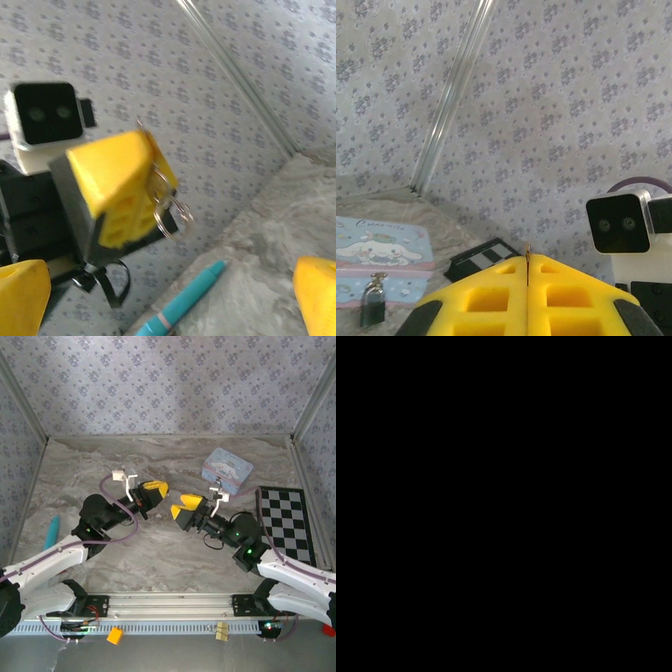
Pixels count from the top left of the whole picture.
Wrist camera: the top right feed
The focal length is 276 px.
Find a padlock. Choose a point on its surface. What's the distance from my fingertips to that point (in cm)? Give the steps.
Where the fingertips would meet: pixel (526, 271), depth: about 9.3 cm
Padlock: pixel (372, 305), depth: about 40.1 cm
Ahead = object depth - fingertip depth = 40.1 - 9.3 = 30.8 cm
Right of the fingertips: about -22.2 cm
Down from the fingertips: about 16.8 cm
Distance = sqrt(ahead^2 + right^2 + down^2) = sqrt(30.8^2 + (-22.2)^2 + 16.8^2) = 41.5 cm
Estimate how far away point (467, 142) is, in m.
0.838
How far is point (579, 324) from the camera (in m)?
0.058
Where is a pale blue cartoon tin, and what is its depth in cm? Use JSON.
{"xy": [365, 258], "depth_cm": 41.5}
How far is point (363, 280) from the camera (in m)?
0.402
